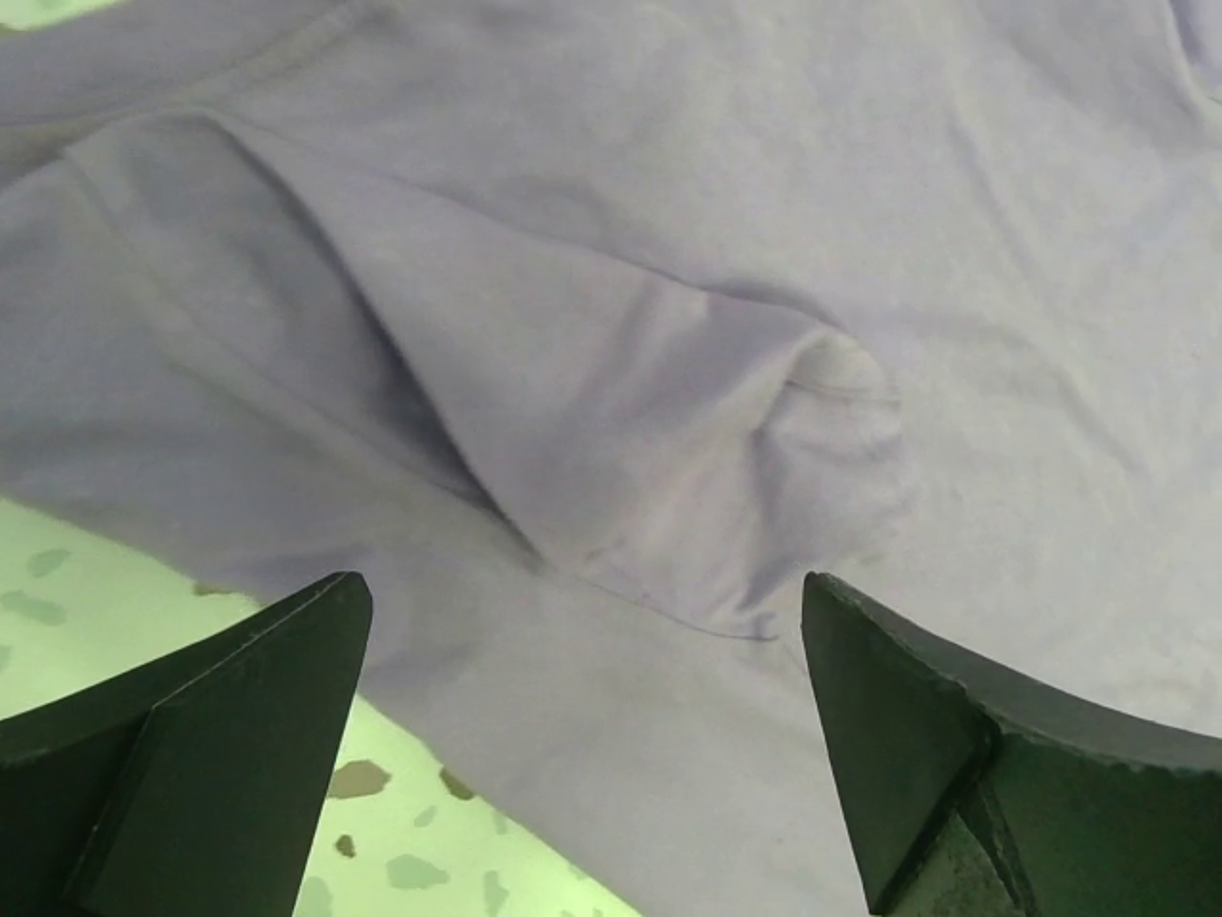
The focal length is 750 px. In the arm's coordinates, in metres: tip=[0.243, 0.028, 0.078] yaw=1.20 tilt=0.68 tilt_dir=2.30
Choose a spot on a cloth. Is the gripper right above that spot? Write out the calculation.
Cloth: pixel (537, 314)
Spot straight below the gripper: (505, 492)
Offset right in the image ≈ 0.010 m
Offset up in the image ≈ 0.050 m
Image right, in the arm's axes = (cos(yaw), sin(yaw)) = (cos(1.20), sin(1.20)) = (0.362, 0.932)
Image up, in the arm's axes = (-sin(yaw), cos(yaw)) = (-0.932, 0.362)
Move = offset right × image right + offset up × image up = 0.010 × (0.362, 0.932) + 0.050 × (-0.932, 0.362) = (-0.043, 0.027) m
New position = tip + move = (0.243, 0.028) + (-0.043, 0.027) = (0.200, 0.055) m
Distance to move = √((-0.043)² + 0.027²) = 0.051 m
Lined up (within 0.02 m)? 0.051 ≥ 0.02, so no
